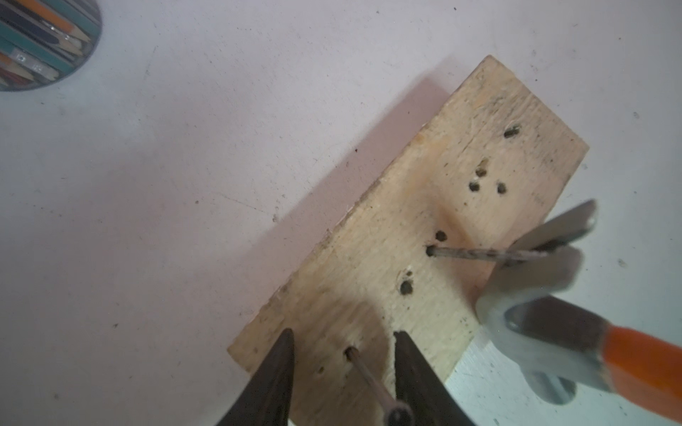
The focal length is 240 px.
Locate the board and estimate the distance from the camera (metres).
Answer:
[424, 206], 0.110 metres

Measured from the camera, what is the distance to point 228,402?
0.401ft

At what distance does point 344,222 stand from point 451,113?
0.262 ft

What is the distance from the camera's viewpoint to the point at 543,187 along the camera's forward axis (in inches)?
4.87

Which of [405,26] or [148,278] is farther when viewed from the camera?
[405,26]

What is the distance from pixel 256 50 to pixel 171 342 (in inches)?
6.68

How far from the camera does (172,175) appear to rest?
0.14 meters

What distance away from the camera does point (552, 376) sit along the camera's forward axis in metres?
0.10

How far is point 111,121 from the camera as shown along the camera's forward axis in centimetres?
13.9

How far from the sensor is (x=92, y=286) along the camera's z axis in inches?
4.84

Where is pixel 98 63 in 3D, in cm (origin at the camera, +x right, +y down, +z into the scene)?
(-14.7, -8.3, 14.4)

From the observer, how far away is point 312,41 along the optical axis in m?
0.16

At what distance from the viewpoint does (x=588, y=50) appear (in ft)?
0.64

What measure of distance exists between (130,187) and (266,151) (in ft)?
0.25

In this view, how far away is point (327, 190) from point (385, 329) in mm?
79

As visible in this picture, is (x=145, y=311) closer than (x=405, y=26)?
Yes

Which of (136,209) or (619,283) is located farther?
(619,283)

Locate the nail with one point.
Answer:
(479, 253)

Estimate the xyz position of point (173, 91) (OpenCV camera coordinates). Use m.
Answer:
(-0.104, -0.068, 0.147)
